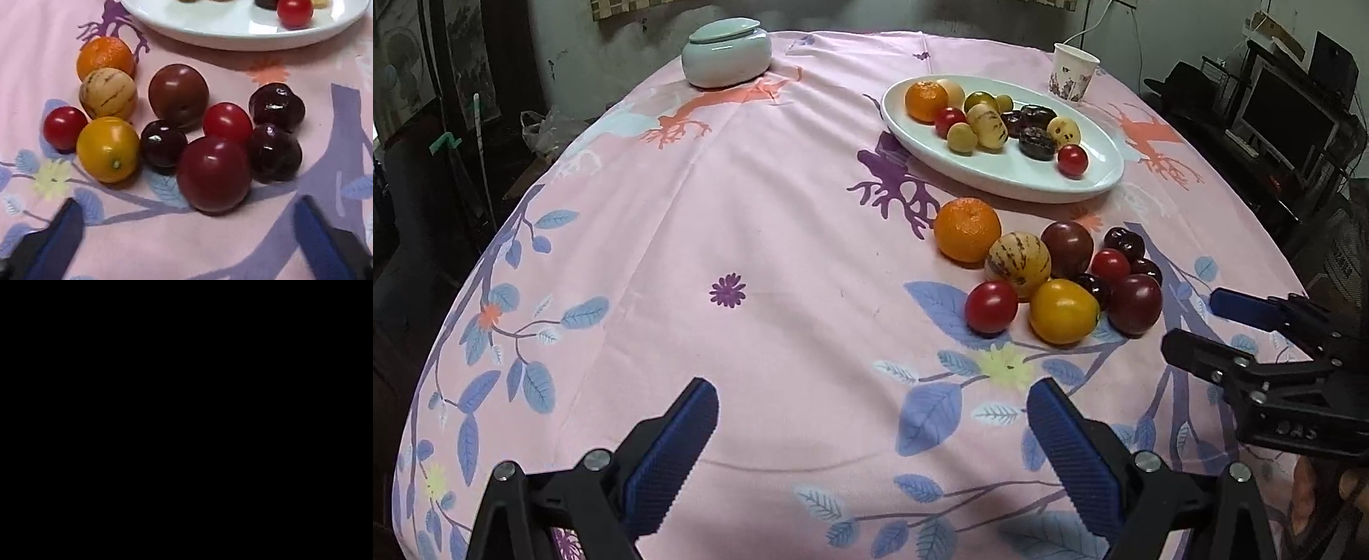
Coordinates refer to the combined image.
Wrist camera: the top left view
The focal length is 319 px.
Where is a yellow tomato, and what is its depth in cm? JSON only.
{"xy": [108, 149], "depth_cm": 16.8}
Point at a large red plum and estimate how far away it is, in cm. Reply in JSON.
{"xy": [213, 174], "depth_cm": 15.2}
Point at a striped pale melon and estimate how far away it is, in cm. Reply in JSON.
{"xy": [108, 94], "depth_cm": 19.2}
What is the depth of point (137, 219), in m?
0.171
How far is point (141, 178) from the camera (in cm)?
18.9
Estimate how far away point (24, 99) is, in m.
0.251
